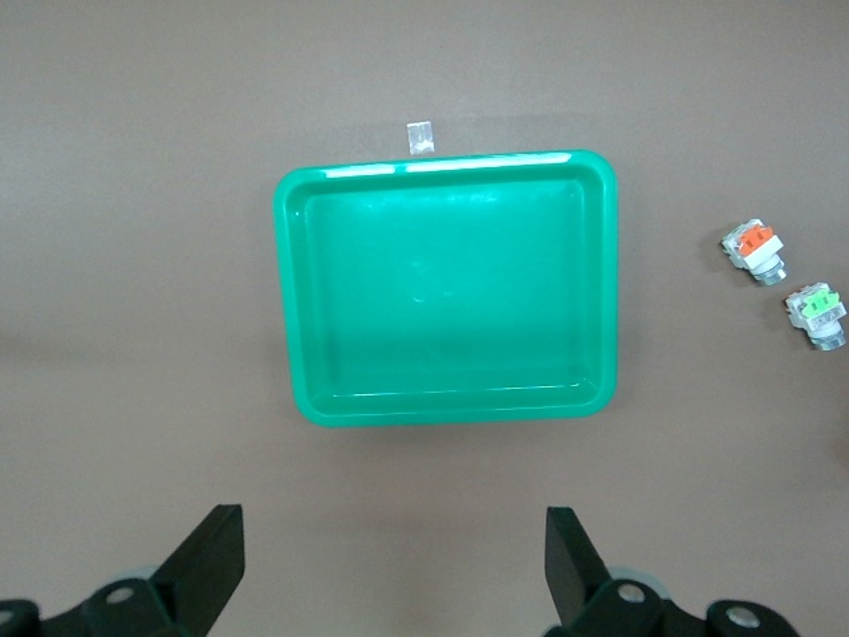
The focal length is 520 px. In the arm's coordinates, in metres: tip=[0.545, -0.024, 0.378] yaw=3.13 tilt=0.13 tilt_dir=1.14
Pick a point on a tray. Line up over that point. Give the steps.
Tray: pixel (446, 284)
Where the gripper would land: (438, 308)
Error right in the image ≈ 0.009 m
Error up in the image ≈ 0.024 m
Image right, in the arm's axes = (cos(yaw), sin(yaw)) = (cos(3.13), sin(3.13)) = (-1.000, 0.012)
Image up, in the arm's axes = (-sin(yaw), cos(yaw)) = (-0.012, -1.000)
Move = error right · image right + error up · image up = 0.009 · (-1.000, 0.012) + 0.024 · (-0.012, -1.000) = (-0.009, -0.024) m
Target = tip + move = (0.545, -0.024) + (-0.009, -0.024) = (0.536, -0.048) m
Length of the move = √((-0.009)² + (-0.024)²) = 0.026 m
Lined up before moving (within 0.02 m)? 0.026 ≥ 0.02, so no
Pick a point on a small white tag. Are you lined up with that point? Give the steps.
Small white tag: pixel (421, 136)
Where the gripper would land: (438, 308)
Error right in the image ≈ -0.014 m
Error up in the image ≈ 0.173 m
Image right, in the arm's axes = (cos(yaw), sin(yaw)) = (cos(3.13), sin(3.13)) = (-1.000, 0.012)
Image up, in the arm's axes = (-sin(yaw), cos(yaw)) = (-0.012, -1.000)
Move = error right · image right + error up · image up = -0.014 · (-1.000, 0.012) + 0.173 · (-0.012, -1.000) = (0.012, -0.173) m
Target = tip + move = (0.545, -0.024) + (0.012, -0.173) = (0.557, -0.197) m
Length of the move = √(0.012² + (-0.173)²) = 0.173 m
Lined up (within 0.02 m)? 0.173 ≥ 0.02, so no
